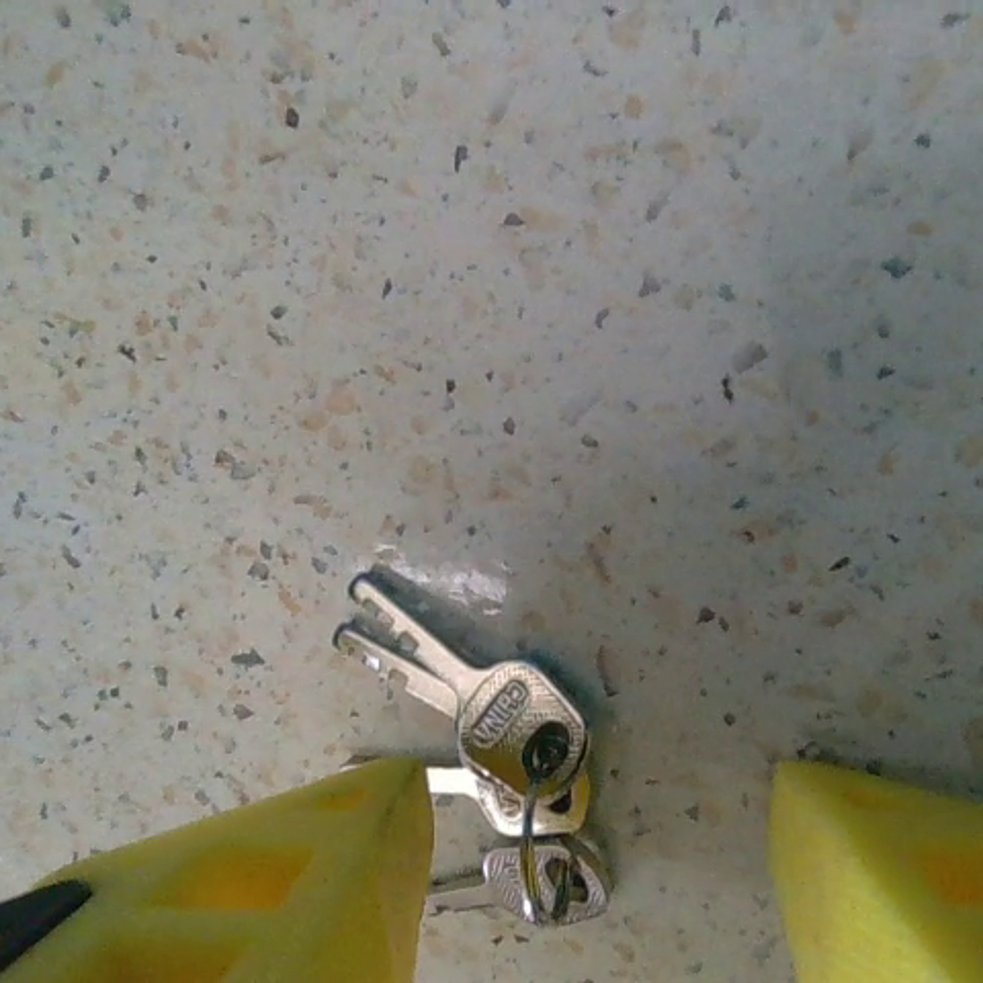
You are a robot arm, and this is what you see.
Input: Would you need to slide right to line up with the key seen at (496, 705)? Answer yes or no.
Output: no
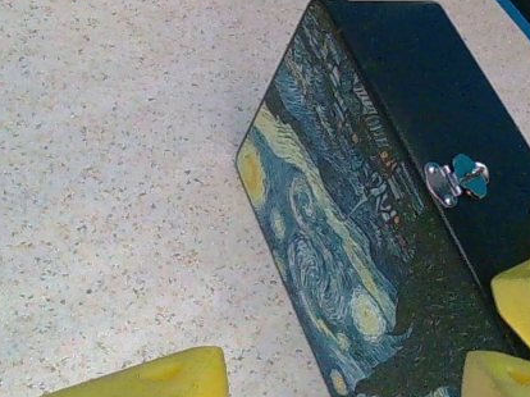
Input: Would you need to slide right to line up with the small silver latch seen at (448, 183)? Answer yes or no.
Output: yes
